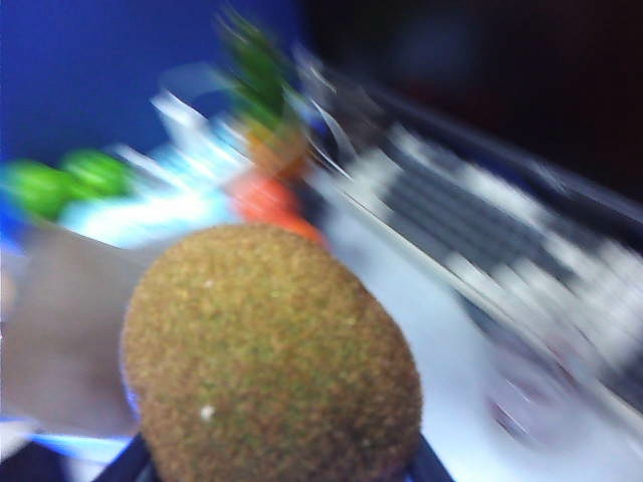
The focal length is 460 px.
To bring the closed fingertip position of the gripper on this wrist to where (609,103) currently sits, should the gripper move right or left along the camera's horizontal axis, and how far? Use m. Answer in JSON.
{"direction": "right", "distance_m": 0.188}

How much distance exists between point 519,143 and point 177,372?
354 mm

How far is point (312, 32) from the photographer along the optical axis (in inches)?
19.82

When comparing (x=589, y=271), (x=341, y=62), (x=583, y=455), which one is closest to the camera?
(x=583, y=455)

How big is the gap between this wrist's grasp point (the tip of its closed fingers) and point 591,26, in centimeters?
29.2

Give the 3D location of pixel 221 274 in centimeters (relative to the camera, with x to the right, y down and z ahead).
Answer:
(-2.0, 0.7, 8.7)

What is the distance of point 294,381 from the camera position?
2.90 inches

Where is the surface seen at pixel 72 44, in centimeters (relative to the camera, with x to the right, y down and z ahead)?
(-32.3, -24.8, 58.2)

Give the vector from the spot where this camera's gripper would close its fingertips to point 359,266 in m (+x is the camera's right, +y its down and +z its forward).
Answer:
(0.048, -0.004, 0.463)

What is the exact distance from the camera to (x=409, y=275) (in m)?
0.538

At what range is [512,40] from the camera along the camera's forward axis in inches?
12.51

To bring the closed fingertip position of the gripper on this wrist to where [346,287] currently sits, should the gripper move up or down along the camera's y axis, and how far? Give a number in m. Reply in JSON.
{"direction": "up", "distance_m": 0.028}

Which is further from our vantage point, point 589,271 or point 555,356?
point 589,271

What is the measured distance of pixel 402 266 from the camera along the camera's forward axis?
1.800ft

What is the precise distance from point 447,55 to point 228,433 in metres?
0.368

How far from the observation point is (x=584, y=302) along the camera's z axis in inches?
16.59

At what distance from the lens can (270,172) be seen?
2.036ft

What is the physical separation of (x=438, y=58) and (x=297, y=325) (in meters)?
0.359

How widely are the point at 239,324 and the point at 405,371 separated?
3.1 cm

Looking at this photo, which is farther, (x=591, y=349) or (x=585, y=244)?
(x=585, y=244)

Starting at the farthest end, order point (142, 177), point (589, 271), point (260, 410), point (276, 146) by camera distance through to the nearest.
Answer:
point (142, 177) → point (276, 146) → point (589, 271) → point (260, 410)

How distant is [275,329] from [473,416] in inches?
15.86

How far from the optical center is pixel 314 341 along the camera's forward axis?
0.254 ft

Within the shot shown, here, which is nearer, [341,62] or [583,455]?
[583,455]

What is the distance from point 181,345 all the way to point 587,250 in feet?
1.549

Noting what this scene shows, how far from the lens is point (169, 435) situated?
7.6 centimetres

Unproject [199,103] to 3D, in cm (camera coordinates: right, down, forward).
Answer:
(-20.1, -21.3, 72.1)
